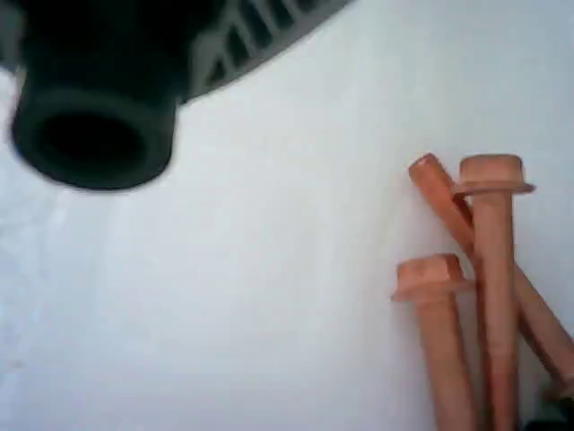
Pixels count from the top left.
1. Tell me how far into the scene the spot at column 516, row 150 sits, measured from the camera.
21.4 centimetres.
